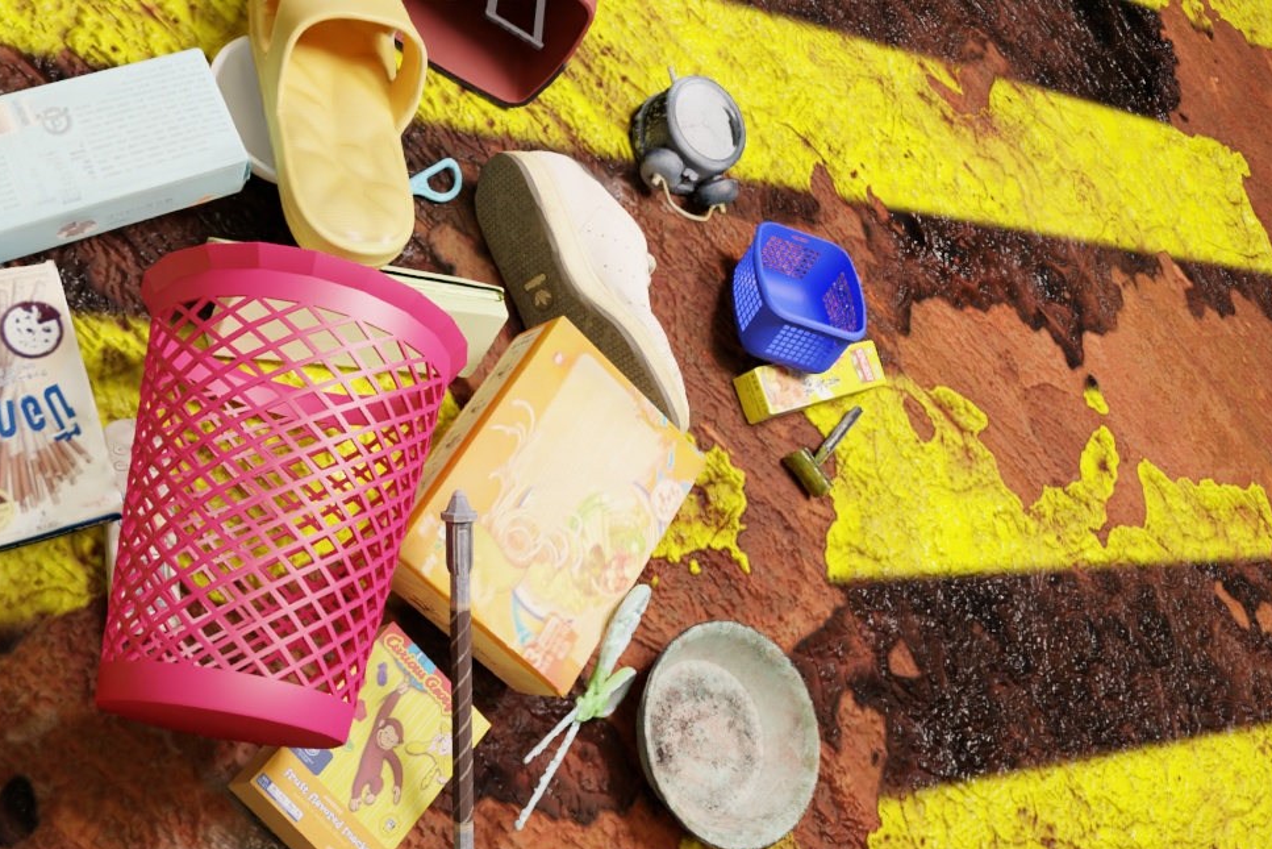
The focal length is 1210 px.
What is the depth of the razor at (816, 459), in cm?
99.9
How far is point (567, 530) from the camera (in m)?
0.738
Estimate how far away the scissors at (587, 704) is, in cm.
75.6
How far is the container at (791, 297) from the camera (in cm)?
96.7
